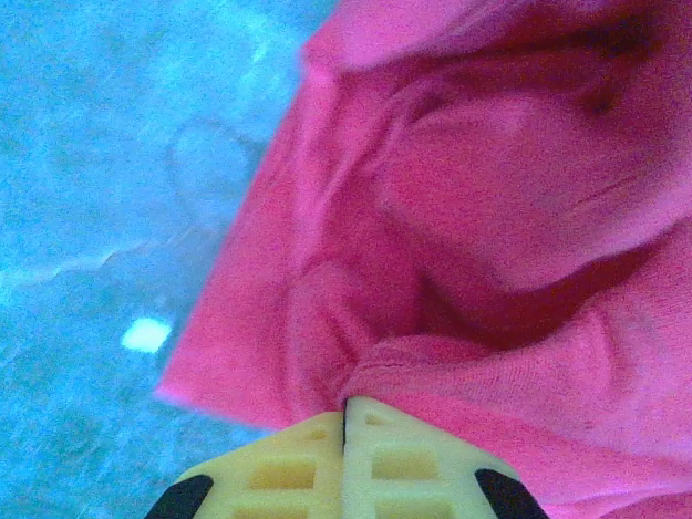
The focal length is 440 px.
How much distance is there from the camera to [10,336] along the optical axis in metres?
0.147

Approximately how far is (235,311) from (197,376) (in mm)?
27

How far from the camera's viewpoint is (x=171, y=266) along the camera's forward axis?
5.87 inches

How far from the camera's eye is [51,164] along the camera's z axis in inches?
5.42

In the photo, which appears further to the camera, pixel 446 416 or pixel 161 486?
pixel 161 486

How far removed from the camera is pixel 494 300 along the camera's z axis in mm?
131

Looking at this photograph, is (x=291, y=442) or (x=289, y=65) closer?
(x=291, y=442)

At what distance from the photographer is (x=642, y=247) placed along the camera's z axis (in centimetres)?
11.0

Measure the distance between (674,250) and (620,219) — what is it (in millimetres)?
14

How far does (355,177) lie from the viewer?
14.5 cm

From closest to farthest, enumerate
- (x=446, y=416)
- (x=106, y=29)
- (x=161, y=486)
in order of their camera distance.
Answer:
(x=446, y=416) < (x=106, y=29) < (x=161, y=486)

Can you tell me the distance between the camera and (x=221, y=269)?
150mm

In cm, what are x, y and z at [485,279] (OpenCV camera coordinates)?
(4.2, 0.6, 13.1)

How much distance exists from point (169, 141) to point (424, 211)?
8.5 cm

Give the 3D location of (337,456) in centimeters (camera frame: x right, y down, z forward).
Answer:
(-0.1, 3.1, 6.9)

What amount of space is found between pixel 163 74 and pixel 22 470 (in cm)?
15.2

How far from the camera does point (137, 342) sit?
0.503ft

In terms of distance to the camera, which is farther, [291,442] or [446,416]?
[446,416]

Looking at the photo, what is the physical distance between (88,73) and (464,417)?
0.148 metres

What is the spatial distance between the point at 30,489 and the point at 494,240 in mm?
189

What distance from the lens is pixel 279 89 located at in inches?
5.57

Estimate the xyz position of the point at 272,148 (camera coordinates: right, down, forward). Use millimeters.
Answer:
(-24, -37, 145)

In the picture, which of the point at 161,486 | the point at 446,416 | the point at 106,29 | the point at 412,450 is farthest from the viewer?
the point at 161,486
